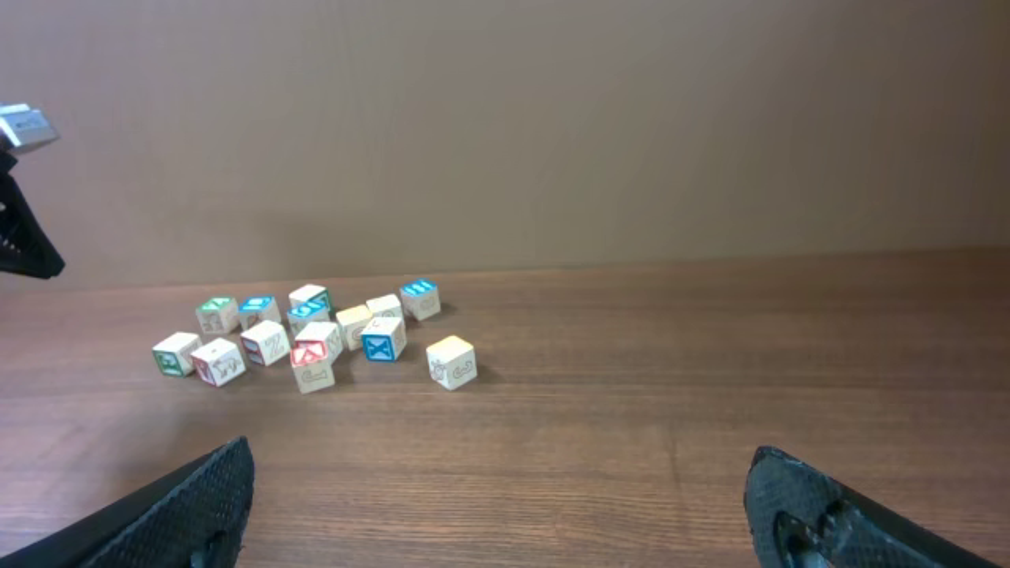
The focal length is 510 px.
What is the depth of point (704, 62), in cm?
51.4
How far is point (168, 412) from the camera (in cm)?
42.7
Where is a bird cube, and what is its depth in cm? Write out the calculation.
Location: (218, 363)
Edge pixels: (209, 343), (228, 381)
Size in pixels = √((228 - 209)² + (381 - 343)²) = 42 px
Actual size ≈ 3.9 cm
Depth = focal length × actual size / size in pixels = 510 × 3.9 / 42 = 47.4 cm
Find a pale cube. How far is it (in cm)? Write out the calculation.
Location: (218, 310)
Edge pixels: (198, 315), (237, 315)
Size in pixels = 237 - 198 = 39 px
Actual size ≈ 4.0 cm
Depth = focal length × actual size / size in pixels = 510 × 4.0 / 39 = 52.3 cm
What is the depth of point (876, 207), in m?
0.562
